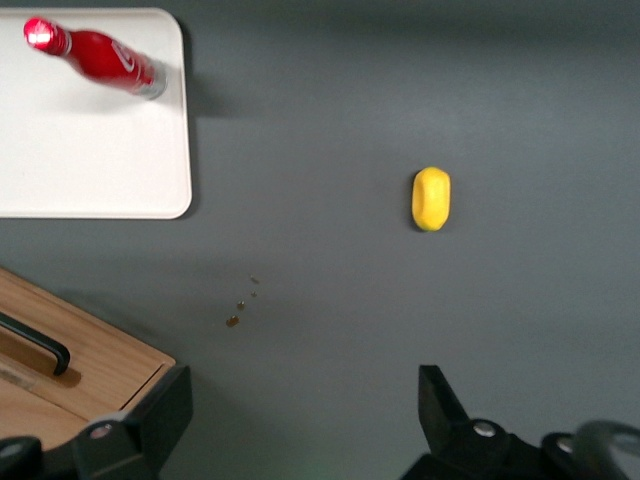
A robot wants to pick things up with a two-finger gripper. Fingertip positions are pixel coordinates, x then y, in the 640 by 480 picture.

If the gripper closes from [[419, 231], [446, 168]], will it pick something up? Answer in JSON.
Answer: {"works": true}

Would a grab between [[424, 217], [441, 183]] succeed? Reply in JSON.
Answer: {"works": false, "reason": "too_narrow"}

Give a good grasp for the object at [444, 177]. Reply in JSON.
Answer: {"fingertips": [[406, 199], [452, 199]]}

